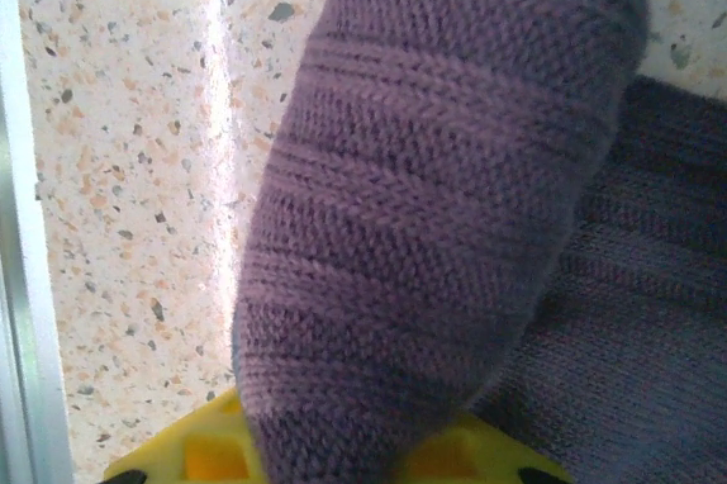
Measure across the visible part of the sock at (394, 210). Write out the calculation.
Physical span ≈ 4.4 cm
Endpoints: (266, 167), (554, 264)
Apparent span = √((554 - 266)² + (264 - 167)²) = 304 px
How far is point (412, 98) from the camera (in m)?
0.065
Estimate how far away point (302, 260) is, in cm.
6.6
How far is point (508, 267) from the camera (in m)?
0.066
